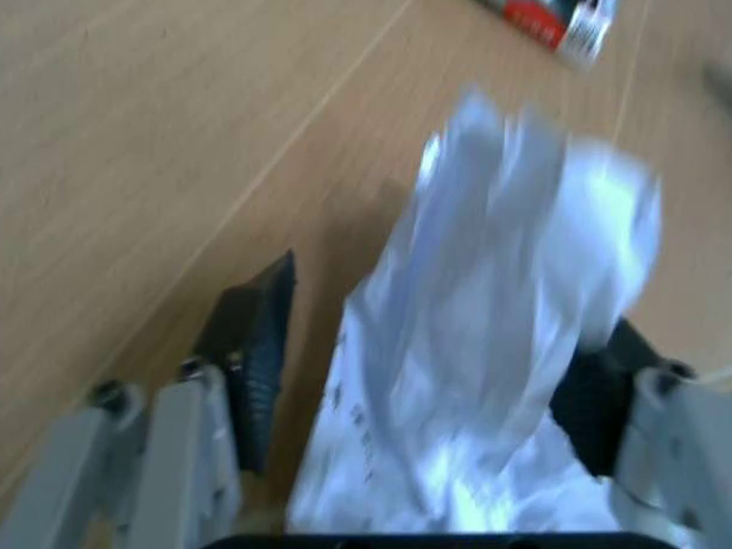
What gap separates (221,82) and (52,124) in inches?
2.73

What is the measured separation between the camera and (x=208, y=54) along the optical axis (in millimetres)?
187

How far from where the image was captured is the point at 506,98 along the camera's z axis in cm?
23.2

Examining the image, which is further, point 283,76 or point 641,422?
point 283,76

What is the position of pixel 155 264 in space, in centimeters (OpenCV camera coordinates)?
(-8.0, -0.3, 14.4)

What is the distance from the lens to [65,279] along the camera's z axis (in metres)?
0.134

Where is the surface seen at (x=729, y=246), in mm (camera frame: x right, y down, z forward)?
(218, -13, 232)

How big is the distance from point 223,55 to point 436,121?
0.112 m

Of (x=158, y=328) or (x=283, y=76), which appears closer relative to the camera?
(x=158, y=328)

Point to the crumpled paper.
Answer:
(483, 345)

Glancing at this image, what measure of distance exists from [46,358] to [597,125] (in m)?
0.292

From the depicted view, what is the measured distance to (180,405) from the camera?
0.077 meters

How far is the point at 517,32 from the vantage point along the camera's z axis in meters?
0.259

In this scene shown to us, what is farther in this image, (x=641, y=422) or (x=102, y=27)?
(x=102, y=27)

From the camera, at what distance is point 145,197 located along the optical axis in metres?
0.152

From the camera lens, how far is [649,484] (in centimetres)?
8.6

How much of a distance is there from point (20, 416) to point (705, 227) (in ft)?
1.106

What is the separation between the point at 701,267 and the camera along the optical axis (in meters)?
0.220
